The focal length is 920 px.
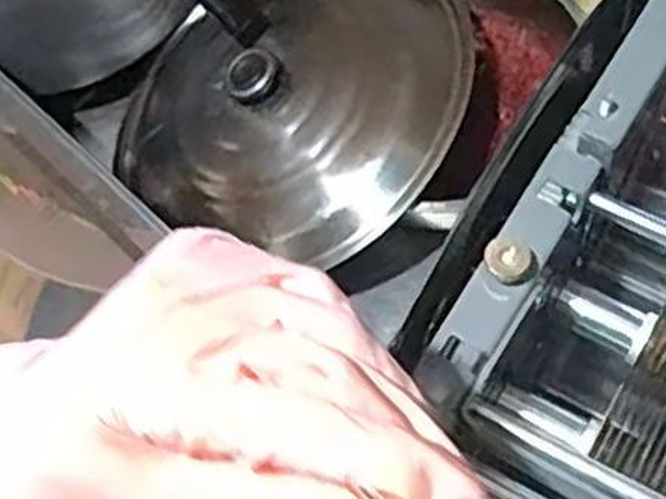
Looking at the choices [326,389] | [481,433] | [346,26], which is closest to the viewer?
[326,389]

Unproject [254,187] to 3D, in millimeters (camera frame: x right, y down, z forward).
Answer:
(-56, -45, 684)

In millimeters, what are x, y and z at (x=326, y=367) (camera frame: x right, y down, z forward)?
(-1, 30, 234)

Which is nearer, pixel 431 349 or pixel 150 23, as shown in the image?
pixel 431 349

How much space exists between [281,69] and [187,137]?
0.098 metres

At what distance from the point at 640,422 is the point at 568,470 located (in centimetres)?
6.1

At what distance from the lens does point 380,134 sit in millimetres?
664

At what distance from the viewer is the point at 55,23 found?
0.729 metres

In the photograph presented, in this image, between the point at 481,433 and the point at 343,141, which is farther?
the point at 343,141

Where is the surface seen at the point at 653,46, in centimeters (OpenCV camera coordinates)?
(14.8, -9.4, 42.1)

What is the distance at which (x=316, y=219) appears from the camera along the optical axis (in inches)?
26.24

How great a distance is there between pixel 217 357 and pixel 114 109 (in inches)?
25.29

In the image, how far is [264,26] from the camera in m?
0.736

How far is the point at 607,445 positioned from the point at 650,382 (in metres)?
0.037

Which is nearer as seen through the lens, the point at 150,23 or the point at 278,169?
the point at 278,169

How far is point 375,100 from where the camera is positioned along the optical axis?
0.678 m

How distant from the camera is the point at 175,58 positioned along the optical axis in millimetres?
820

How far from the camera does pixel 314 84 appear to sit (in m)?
0.696

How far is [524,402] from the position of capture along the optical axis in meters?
0.419

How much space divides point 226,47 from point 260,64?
0.055 meters

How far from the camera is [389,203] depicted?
25.65 inches

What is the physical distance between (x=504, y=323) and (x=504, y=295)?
0.013 m

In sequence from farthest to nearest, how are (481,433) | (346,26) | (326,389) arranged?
(346,26) > (481,433) > (326,389)
